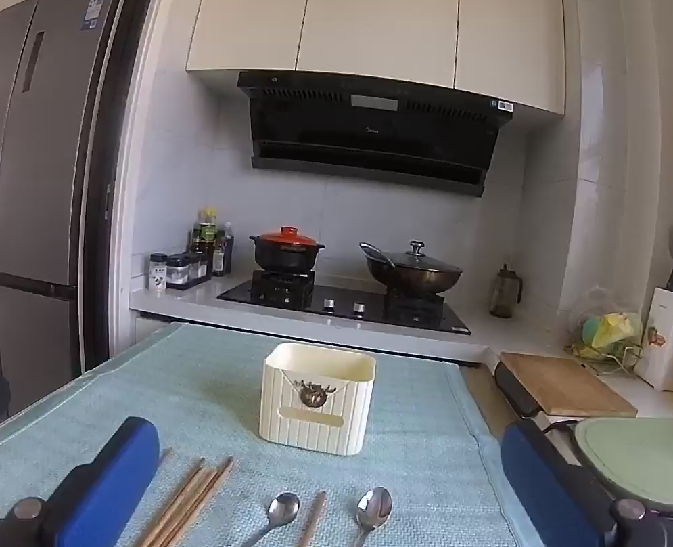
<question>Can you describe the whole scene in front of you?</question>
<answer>I'm in a kitchen, facing a surface covered with a blue-green cloth that holds a cream container, two metal spoons and some wooden chopsticks. Behind it, a black pot with a red lid and a lidded wok sit on a stove beneath a black range hood. There are bottles and jars on the counter to the left, and a wooden cutting board to the right.</answer>
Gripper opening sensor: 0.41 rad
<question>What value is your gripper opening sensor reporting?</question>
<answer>0.41 rad</answer>
<question>Determine whether the holder seen at <318, 400> is positioned at a distance of less than 1 m from the camera.</question>
<answer>Yes</answer>
<question>Tell me the distance from the viewpoint to the chopsticks seen at <175, 517>. Tell me briefly.</question>
<answer>0.38 m.</answer>
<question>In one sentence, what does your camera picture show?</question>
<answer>It shows a kitchen with cookware on a stove and, in the foreground, a cream container with spoons and chopsticks on a blue-green cloth.</answer>
